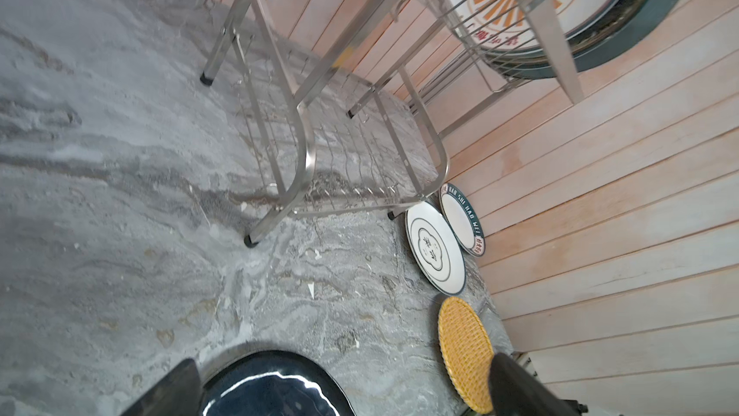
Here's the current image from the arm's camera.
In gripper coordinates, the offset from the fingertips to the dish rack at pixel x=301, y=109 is 4 centimeters left, 4 centimeters up and 22 centimeters forward.
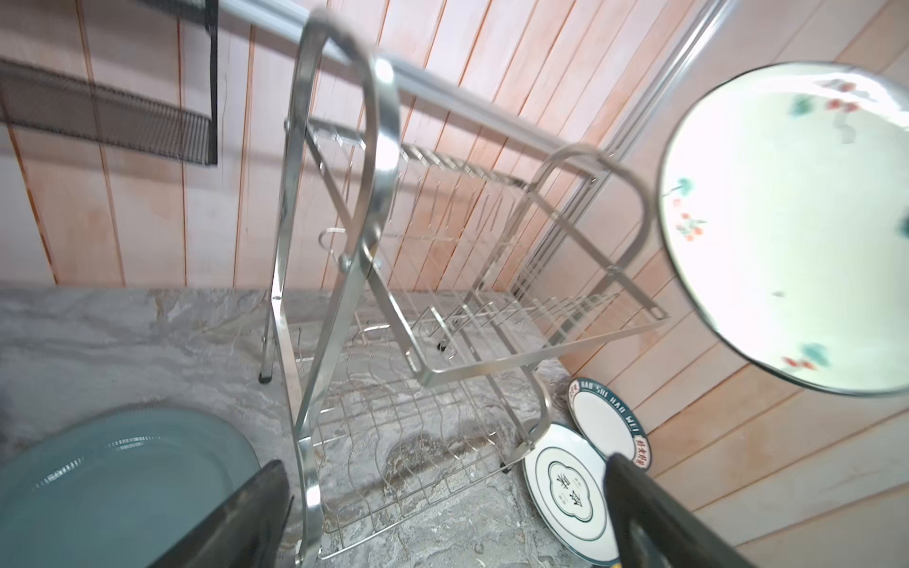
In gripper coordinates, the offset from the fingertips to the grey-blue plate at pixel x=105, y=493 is 32 centimeters left, 21 centimeters down and 13 centimeters forward.
